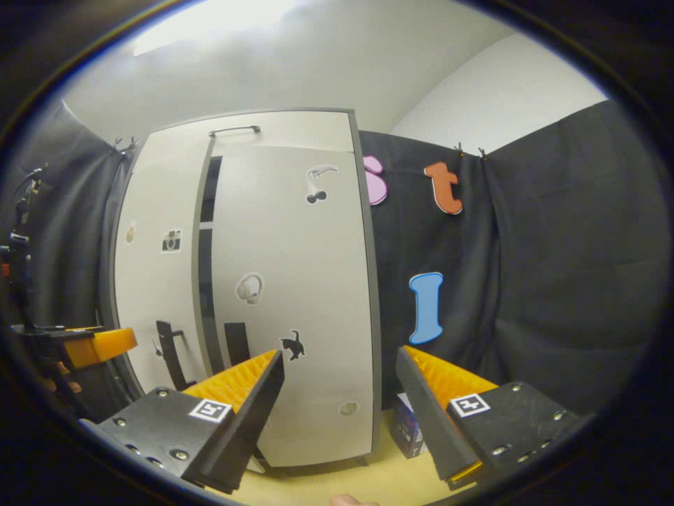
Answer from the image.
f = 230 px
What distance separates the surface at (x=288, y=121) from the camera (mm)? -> approximately 420 millimeters
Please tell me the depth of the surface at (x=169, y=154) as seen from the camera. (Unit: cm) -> approximately 33.2 centimeters
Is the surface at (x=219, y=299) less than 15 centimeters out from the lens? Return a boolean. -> false
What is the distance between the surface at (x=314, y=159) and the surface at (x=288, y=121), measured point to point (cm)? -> approximately 14.6 centimeters
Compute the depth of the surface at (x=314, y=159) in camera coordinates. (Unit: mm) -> approximately 407 millimeters
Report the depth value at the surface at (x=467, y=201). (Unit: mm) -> approximately 898 millimeters
